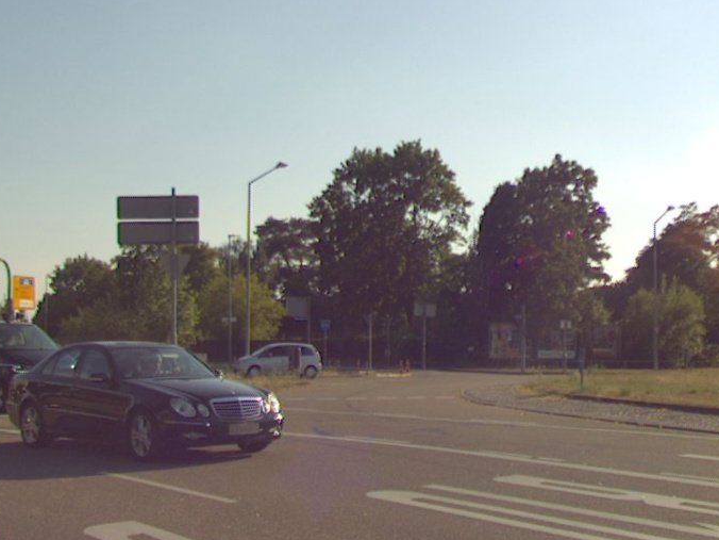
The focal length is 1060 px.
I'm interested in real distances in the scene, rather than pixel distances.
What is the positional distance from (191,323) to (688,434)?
46.9 m

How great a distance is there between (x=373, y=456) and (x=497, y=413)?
7.85m

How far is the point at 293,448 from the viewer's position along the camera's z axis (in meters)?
14.5

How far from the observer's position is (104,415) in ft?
44.5

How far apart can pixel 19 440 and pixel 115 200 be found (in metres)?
12.2

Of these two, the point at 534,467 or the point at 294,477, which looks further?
the point at 534,467

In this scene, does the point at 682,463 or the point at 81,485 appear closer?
the point at 81,485

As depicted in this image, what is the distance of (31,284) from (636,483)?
1726 inches

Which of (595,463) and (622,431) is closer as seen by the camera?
(595,463)

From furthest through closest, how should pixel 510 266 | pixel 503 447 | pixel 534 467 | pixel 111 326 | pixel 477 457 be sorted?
pixel 510 266
pixel 111 326
pixel 503 447
pixel 477 457
pixel 534 467

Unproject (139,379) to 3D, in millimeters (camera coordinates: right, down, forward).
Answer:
(-3132, 1531, 15356)

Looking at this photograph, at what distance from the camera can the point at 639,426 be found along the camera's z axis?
16.8 metres

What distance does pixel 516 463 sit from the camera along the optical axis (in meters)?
12.3

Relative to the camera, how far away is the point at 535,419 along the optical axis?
19.1m

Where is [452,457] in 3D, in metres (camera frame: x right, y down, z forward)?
(1.18, 2.28, 13.19)

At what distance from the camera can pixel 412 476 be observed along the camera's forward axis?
37.2 ft

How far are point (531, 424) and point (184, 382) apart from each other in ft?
21.5

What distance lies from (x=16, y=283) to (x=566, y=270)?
4083 cm

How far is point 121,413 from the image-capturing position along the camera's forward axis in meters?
13.2

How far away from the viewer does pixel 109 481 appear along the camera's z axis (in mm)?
11400

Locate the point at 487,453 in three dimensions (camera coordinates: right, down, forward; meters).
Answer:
(1.67, 2.30, 13.58)

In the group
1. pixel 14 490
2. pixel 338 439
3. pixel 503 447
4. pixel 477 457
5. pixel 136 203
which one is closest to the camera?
pixel 14 490

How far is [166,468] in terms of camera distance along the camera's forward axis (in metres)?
12.4
